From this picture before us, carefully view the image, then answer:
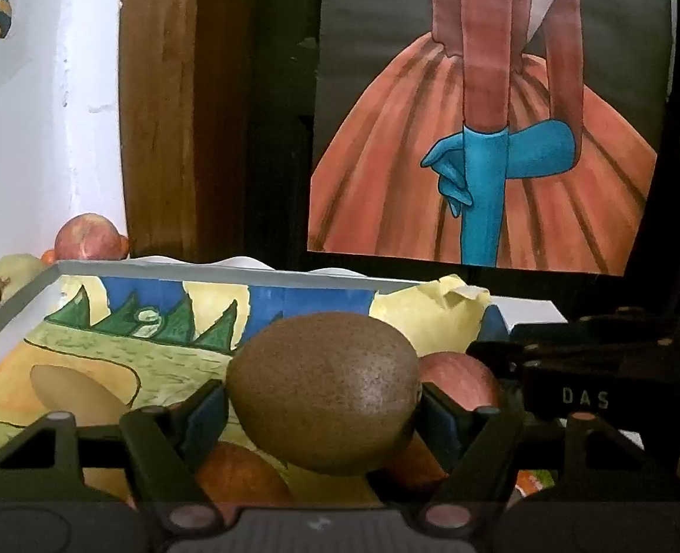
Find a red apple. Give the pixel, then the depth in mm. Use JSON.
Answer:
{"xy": [464, 382], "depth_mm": 169}

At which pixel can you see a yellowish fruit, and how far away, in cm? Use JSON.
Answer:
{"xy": [14, 276], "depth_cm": 27.3}

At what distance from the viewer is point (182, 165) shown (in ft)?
1.260

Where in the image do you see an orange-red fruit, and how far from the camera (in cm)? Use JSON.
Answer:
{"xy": [241, 476], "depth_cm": 12.8}

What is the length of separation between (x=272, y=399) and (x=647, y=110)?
2.475 ft

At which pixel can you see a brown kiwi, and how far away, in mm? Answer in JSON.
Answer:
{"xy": [324, 394], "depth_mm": 126}

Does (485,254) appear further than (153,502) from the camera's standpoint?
Yes

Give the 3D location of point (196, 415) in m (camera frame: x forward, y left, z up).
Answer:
(0.113, 0.040, -0.039)

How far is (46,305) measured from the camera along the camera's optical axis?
29.2 cm

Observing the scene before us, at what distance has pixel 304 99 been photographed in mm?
557

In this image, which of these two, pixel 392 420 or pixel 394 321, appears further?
pixel 394 321

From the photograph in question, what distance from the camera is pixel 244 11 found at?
46.5cm

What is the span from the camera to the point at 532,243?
65.4 cm

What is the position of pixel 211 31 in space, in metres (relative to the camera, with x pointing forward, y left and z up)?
(0.370, 0.124, 0.244)

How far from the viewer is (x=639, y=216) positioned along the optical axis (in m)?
0.639

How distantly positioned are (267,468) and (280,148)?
51.3cm

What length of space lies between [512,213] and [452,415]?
58.2 cm

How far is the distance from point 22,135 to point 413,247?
53.9 centimetres

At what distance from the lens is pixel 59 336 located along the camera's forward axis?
271 millimetres

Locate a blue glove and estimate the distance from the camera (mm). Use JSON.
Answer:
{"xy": [493, 141], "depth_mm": 583}

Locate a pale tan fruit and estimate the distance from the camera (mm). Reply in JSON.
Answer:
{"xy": [70, 400], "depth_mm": 181}

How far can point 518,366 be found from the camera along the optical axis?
17.9 cm
